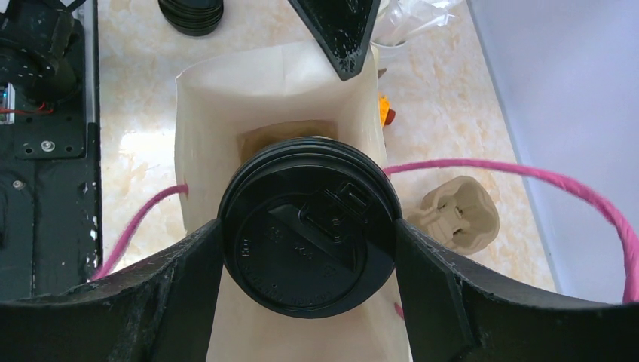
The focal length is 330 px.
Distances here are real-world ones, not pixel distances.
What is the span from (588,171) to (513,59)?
0.859ft

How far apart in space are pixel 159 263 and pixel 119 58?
0.476 meters

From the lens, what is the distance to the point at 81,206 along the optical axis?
39.3cm

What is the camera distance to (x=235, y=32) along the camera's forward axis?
0.521 m

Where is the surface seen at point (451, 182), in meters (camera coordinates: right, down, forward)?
(0.197, -0.002, 0.485)

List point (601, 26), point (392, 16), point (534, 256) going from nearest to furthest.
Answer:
1. point (392, 16)
2. point (601, 26)
3. point (534, 256)

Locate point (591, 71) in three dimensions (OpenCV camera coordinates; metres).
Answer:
(0.443, -0.182, 0.524)

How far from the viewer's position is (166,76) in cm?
46.8

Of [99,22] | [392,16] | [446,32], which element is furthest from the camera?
[446,32]

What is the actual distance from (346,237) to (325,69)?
10.1 cm

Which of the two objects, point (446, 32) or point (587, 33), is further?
point (446, 32)

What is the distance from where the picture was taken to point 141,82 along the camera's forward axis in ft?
1.495

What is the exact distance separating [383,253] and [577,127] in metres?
0.597

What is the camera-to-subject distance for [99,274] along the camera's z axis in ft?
1.226

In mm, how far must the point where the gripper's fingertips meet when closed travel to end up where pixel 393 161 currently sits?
424

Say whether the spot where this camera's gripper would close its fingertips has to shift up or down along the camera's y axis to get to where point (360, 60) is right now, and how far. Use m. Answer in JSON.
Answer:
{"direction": "up", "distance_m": 0.086}

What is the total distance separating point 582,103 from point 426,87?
25.5 cm

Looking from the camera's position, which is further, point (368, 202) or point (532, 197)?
point (532, 197)

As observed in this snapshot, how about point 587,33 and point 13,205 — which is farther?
point 587,33

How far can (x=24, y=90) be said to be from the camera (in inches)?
14.62

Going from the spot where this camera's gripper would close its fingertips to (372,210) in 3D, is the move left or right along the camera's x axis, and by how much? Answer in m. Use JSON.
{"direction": "right", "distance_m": 0.026}

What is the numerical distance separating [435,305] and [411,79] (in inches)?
22.77

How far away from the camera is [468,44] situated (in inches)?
26.95

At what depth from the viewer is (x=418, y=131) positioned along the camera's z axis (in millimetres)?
582

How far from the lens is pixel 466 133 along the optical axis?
617 mm

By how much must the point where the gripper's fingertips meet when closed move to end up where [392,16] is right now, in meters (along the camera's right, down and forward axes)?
(0.081, -0.198, 0.196)

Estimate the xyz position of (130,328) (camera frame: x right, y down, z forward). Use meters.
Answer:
(-0.040, 0.031, 0.068)
